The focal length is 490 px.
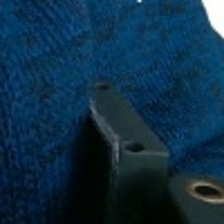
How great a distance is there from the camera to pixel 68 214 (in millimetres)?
87

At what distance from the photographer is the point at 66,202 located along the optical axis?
8.7 cm

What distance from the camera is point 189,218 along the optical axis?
0.073 m

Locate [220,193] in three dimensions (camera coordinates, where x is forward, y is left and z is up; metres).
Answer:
(0.080, -0.015, -0.012)

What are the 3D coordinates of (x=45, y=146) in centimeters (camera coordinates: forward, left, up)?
(8.3, 1.1, -0.6)

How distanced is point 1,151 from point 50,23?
0.027 meters

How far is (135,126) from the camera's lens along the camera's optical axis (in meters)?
0.088

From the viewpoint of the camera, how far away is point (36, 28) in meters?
0.089

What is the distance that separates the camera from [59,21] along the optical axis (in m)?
0.094

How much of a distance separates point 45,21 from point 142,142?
0.094 ft

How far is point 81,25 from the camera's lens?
9.8 cm

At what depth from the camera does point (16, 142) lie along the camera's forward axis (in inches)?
3.17

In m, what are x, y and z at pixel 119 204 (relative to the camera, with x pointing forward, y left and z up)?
(0.082, -0.001, -0.015)

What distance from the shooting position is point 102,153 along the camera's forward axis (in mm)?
84
